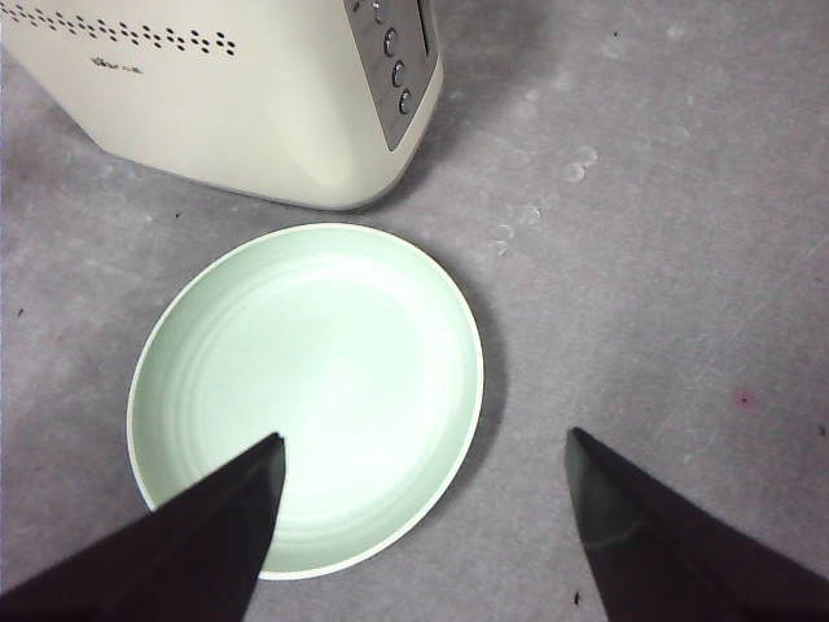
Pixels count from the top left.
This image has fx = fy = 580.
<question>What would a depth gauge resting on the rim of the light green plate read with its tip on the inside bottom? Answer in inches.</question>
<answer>1</answer>
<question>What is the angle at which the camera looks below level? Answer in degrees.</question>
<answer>63</answer>
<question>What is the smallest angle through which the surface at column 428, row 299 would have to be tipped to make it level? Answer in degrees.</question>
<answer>45</answer>
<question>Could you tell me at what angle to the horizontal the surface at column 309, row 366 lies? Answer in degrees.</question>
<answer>2</answer>
